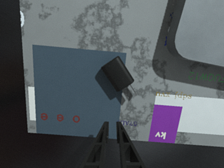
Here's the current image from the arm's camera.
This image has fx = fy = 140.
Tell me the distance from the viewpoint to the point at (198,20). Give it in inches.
6.8 in
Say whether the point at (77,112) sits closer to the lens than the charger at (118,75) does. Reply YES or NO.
NO
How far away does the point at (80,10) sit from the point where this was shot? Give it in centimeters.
17.4 cm
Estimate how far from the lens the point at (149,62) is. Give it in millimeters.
189 mm
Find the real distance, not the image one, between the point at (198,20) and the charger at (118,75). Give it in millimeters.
125 mm
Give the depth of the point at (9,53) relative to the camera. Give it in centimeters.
18.6 cm
